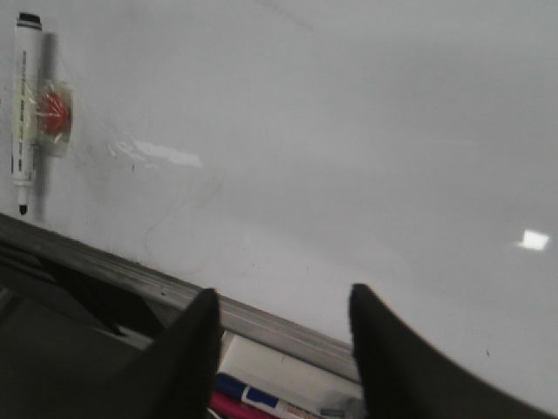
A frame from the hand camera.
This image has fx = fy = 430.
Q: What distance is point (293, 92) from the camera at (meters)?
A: 0.246 meters
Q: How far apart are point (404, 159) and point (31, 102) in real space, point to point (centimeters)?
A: 23.9 centimeters
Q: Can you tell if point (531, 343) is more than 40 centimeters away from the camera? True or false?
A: false
